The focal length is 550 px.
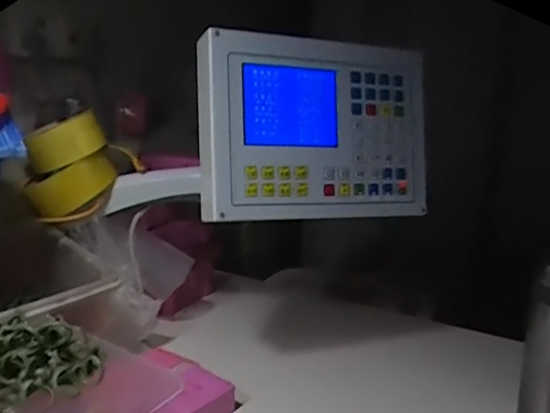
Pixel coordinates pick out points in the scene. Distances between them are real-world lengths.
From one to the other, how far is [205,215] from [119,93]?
623 mm

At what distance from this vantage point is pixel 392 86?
22.50 inches

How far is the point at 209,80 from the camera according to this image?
521 mm

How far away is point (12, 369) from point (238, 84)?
1.007ft

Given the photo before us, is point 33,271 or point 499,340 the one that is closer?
point 33,271

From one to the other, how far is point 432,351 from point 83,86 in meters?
0.784

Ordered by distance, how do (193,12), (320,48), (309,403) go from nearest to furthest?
(320,48)
(309,403)
(193,12)

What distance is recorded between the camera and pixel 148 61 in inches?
41.45

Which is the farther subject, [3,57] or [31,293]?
[3,57]

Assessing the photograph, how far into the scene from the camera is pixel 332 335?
74.3 cm

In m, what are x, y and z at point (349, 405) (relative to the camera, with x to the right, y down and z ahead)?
(0.093, 0.247, 0.680)

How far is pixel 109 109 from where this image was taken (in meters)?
1.072

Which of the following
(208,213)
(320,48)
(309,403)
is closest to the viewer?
(208,213)

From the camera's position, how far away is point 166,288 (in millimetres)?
712

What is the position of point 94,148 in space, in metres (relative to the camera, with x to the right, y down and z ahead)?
(-0.202, -0.065, 0.614)

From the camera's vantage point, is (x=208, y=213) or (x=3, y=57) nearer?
(x=208, y=213)

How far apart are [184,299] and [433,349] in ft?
1.162

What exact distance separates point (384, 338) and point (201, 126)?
39.0 centimetres

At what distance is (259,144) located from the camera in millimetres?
530

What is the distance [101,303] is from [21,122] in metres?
0.391

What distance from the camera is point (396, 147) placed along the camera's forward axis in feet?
1.892

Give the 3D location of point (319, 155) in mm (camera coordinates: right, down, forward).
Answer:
(45, -51, 549)

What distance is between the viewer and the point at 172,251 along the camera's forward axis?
71.2cm
